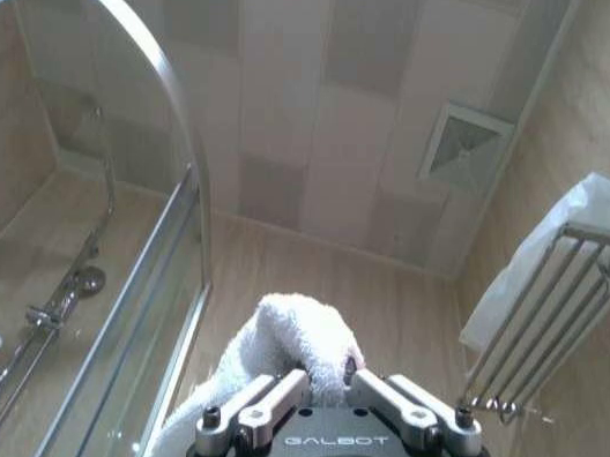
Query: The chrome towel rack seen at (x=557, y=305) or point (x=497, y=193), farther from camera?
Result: Point (x=497, y=193).
